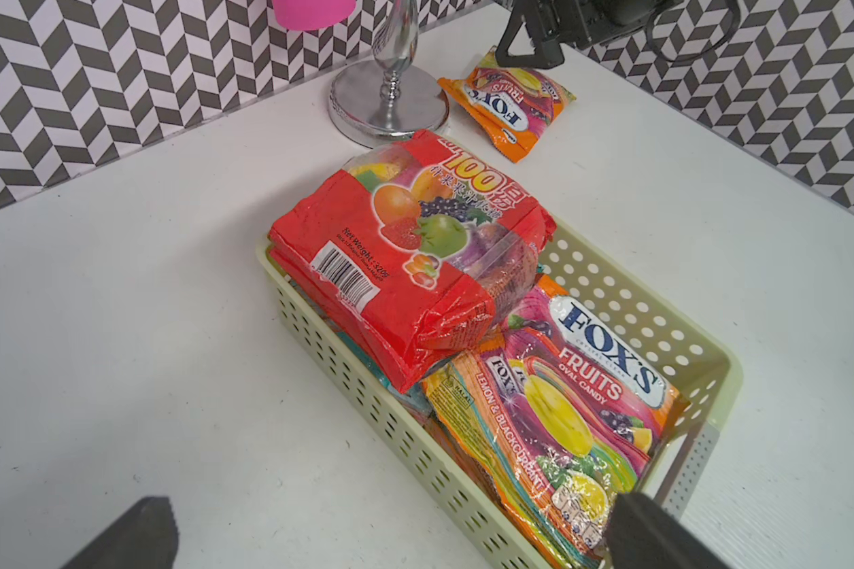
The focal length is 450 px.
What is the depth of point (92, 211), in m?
0.442
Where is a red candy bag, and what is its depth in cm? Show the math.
Location: (415, 241)
Edge pixels: (335, 321), (495, 170)
Apparent size = √((495 − 335)² + (321 − 170)²) = 220 px
True size ≈ 16.2 cm
Distance from the camera = focal length × true size / apparent size = 450 × 16.2 / 220 = 33.1 cm
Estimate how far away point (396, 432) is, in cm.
31.1
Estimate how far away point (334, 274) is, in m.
0.296
